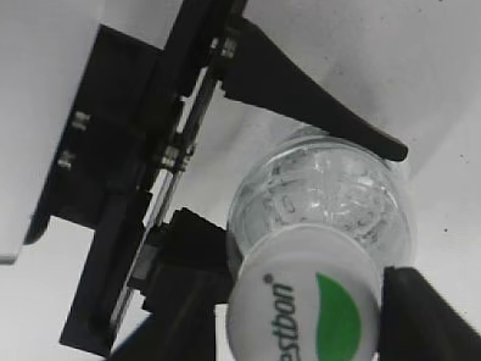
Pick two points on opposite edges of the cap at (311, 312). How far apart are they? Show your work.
Physical size ≈ 2.9 cm
Edges: (229, 310), (379, 314)
Size in the image = √((379 - 229)² + (314 - 310)²) = 150 px
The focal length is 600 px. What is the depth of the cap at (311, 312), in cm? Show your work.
Depth = focal length × physical size / size in the image = 600 × 2.9 / 150 = 11.6 cm
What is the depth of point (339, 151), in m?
0.177
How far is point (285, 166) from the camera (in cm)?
17.3
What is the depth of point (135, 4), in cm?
28.1
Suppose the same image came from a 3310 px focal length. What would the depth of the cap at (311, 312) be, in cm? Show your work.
Depth = focal length × physical size / size in the image = 3310 × 2.9 / 150 = 64.0 cm
